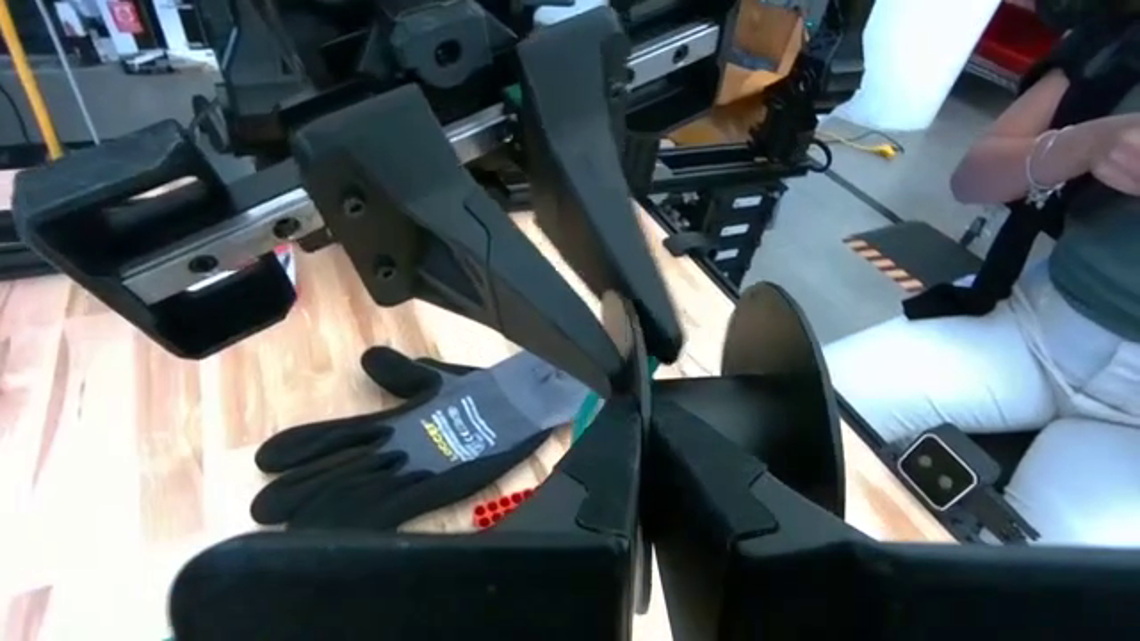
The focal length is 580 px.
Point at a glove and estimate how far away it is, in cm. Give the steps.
Location: (374, 469)
Opposite edges: (271, 436), (542, 442)
Size in the image = √((542 - 271)² + (442 - 436)²) = 271 px
Physical size ≈ 17.3 cm
Depth = focal length × physical size / size in the image = 580 × 17.3 / 271 = 37.0 cm
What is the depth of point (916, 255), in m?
2.129
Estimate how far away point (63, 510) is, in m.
0.328
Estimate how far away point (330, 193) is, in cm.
12.4
